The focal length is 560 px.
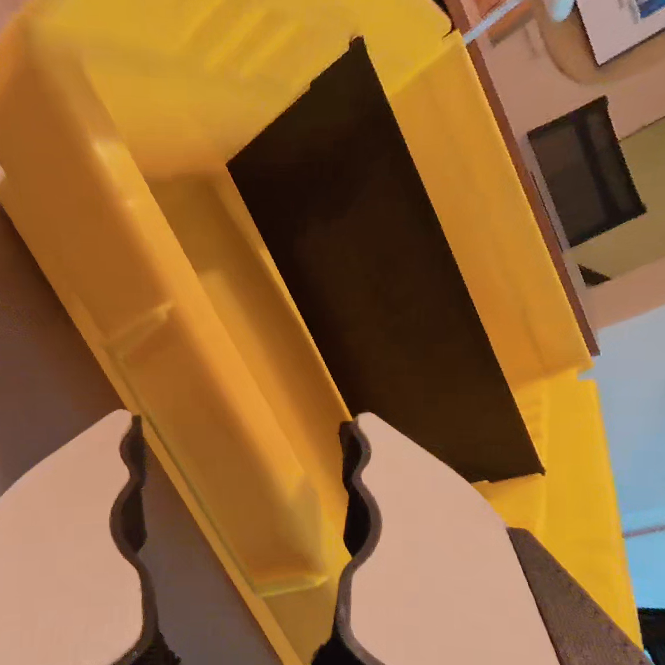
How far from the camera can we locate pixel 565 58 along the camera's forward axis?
499 millimetres

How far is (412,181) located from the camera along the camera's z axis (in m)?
0.242

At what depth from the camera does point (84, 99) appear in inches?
5.23

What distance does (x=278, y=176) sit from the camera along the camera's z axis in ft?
0.845

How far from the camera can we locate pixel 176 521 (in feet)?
0.540

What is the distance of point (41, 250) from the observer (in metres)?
0.145

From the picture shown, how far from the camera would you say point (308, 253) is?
0.862 ft

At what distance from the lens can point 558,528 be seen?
22.4 cm

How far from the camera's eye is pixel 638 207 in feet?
7.736
